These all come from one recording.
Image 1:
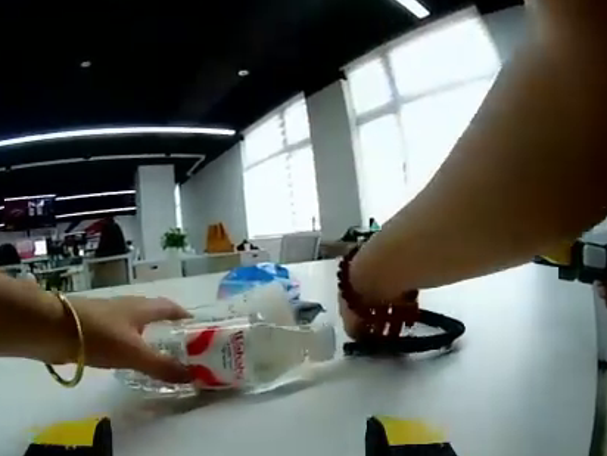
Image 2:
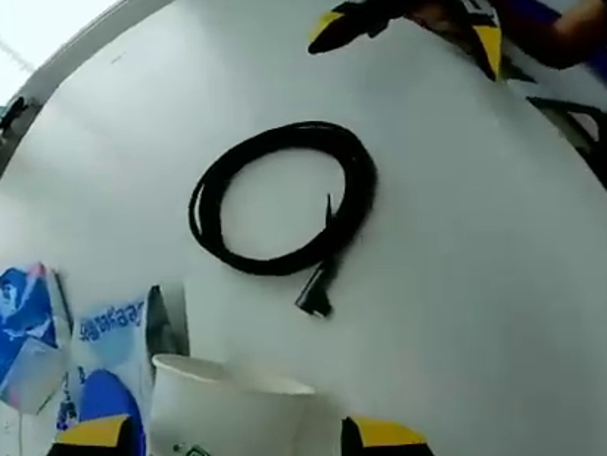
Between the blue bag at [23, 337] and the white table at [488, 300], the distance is 0.3m.
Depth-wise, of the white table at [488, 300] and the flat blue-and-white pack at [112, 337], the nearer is the white table.
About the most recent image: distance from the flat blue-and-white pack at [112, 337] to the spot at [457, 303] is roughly 0.2m
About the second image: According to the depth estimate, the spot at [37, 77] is 1.5m from the camera.
